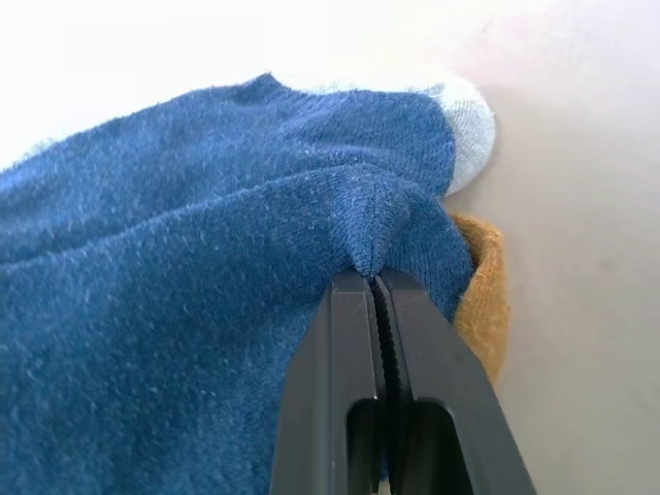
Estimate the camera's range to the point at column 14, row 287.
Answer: 9.4 centimetres.
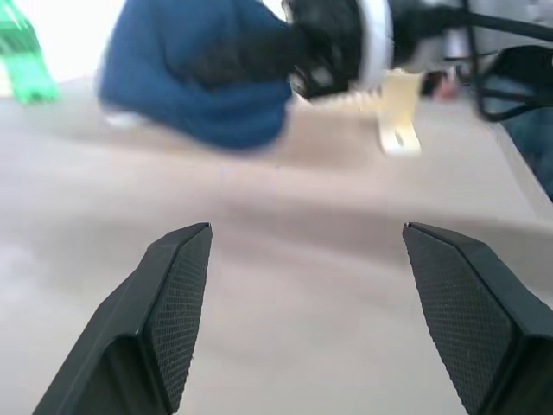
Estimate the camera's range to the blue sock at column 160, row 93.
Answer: 20.4 centimetres.
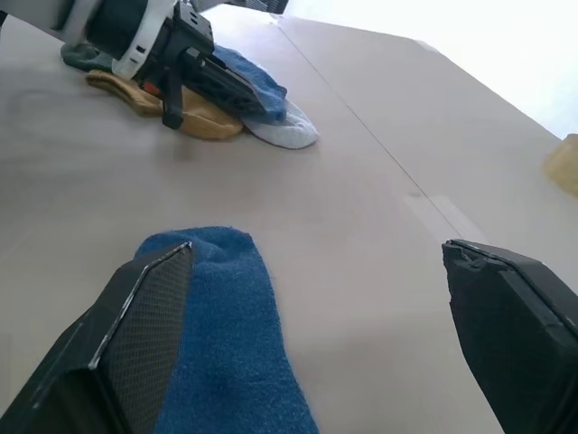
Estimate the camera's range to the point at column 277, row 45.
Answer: 54.3 centimetres.
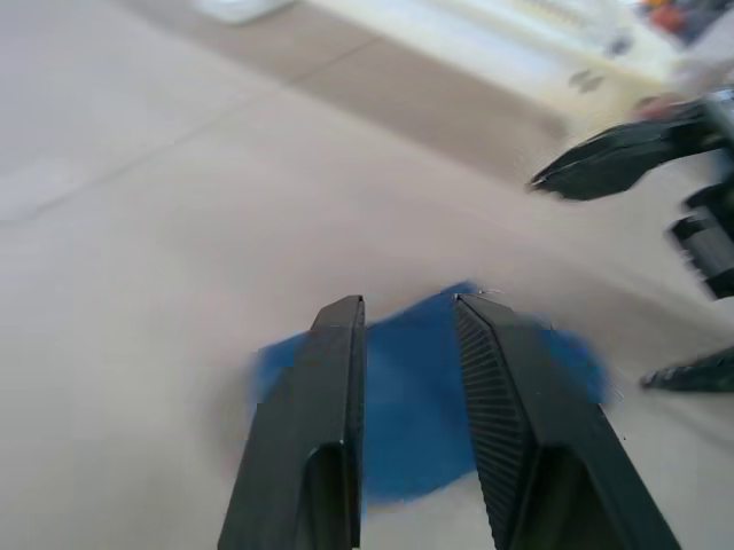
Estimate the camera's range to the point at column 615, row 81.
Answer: 29.8 centimetres.
